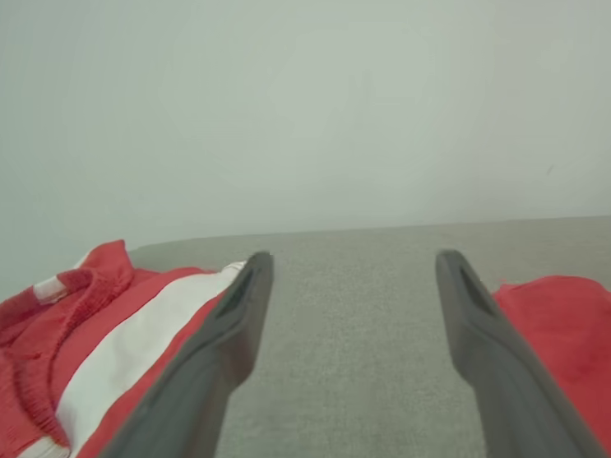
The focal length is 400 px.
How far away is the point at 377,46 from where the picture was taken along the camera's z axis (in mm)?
495

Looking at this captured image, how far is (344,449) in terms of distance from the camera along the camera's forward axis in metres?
0.198

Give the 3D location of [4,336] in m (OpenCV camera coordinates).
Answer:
(-0.215, 0.078, 0.296)

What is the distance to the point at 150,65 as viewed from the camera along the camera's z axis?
530 millimetres

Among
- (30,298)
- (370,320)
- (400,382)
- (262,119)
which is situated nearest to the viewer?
(400,382)

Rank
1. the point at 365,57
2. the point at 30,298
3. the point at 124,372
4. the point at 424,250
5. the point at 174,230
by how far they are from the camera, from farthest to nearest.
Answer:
1. the point at 174,230
2. the point at 365,57
3. the point at 424,250
4. the point at 30,298
5. the point at 124,372

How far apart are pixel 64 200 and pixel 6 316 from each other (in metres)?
0.349

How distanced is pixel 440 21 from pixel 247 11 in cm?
23.5

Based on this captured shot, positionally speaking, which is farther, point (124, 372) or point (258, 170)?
point (258, 170)

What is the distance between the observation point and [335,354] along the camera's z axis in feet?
0.837

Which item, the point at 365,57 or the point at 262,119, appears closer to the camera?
the point at 365,57

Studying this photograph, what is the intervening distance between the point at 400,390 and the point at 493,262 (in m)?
0.166

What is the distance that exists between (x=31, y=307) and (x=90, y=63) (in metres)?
0.352

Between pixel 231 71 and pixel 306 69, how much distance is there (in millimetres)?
95

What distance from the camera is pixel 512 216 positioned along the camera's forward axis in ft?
1.855

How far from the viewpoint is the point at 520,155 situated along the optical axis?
0.531 m

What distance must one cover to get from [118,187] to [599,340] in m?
0.600

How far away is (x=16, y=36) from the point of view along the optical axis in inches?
20.90

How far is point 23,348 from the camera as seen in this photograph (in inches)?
11.05

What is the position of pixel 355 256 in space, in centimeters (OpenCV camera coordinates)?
(4.8, 2.6, 36.8)

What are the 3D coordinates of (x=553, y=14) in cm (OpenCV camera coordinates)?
(30.6, -26.7, 46.0)

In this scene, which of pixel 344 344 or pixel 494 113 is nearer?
pixel 344 344

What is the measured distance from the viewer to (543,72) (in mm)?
486
